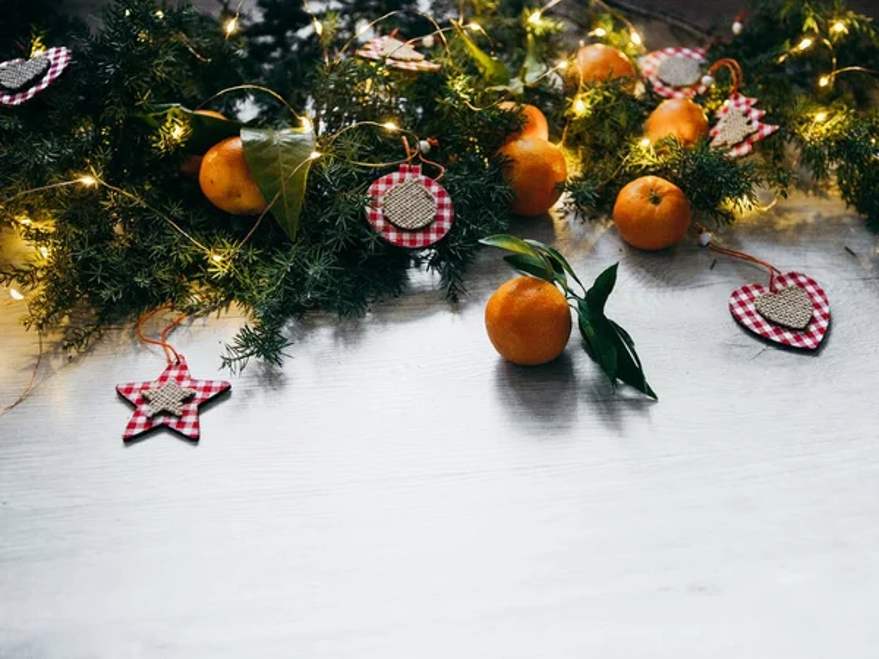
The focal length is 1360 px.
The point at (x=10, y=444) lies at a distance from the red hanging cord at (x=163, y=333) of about 13 cm.
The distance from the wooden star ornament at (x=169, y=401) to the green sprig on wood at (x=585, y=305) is 28 cm.
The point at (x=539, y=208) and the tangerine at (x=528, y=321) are 16 cm apart.
